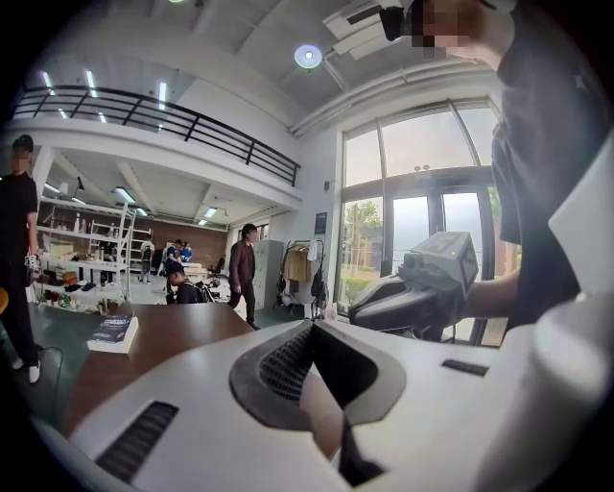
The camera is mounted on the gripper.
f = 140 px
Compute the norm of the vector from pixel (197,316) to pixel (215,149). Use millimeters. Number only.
2956

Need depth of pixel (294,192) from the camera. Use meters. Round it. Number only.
3.28

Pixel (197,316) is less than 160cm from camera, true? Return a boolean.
True

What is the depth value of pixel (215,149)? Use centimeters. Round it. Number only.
217

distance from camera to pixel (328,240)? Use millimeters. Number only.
2810

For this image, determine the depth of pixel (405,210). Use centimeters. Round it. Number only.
216

